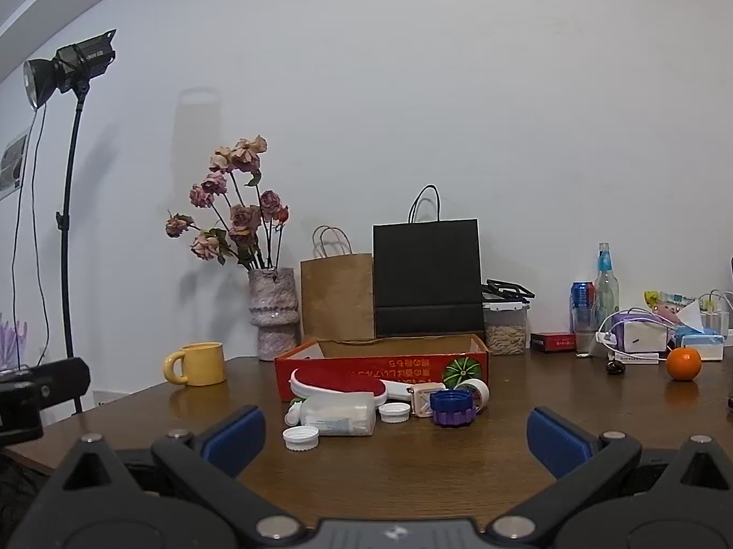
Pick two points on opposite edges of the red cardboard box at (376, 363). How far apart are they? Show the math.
True size: about 32.3 cm
Opposite edges: (276, 372), (488, 354)
Size in the image = sqrt((488 - 276)^2 + (372 - 354)^2) = 213 px
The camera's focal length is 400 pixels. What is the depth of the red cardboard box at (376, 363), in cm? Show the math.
Distance = focal length * true size / size in the image = 400 * 32.3 / 213 = 60.7 cm
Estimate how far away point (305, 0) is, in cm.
102.7
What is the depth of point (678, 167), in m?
0.91
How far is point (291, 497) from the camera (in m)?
0.31
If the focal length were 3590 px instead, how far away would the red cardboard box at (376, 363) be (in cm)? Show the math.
Distance = focal length * true size / size in the image = 3590 * 32.3 / 213 = 544.4 cm
